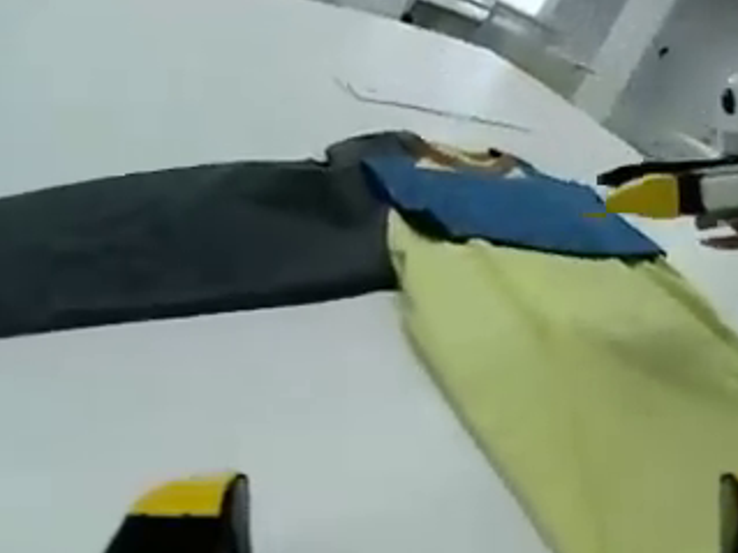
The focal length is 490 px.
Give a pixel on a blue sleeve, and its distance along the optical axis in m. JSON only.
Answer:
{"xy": [517, 207], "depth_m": 0.412}

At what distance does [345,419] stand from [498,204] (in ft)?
0.864

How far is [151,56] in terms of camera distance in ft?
1.451

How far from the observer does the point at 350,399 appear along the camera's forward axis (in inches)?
8.25

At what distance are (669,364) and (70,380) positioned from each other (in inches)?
14.47

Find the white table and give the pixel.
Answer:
(63, 473)

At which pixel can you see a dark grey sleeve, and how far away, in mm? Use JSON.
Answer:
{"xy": [100, 246], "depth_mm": 226}

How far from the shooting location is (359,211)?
32.8cm

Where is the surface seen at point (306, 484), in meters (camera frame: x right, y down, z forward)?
(-0.026, 0.077, 0.171)

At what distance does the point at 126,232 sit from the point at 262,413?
0.418 ft

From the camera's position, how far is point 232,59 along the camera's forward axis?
19.75 inches

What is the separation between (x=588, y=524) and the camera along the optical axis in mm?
185

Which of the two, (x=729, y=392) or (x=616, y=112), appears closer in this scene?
(x=729, y=392)

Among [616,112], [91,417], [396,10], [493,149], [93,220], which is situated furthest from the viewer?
[616,112]

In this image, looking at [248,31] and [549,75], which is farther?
[549,75]

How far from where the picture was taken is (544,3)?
15.746 feet

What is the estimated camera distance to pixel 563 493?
19.6 cm

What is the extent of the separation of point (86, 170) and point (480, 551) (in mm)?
299

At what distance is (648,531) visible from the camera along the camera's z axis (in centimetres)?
18.6

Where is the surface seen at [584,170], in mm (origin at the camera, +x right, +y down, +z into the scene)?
(301, -154, 633)
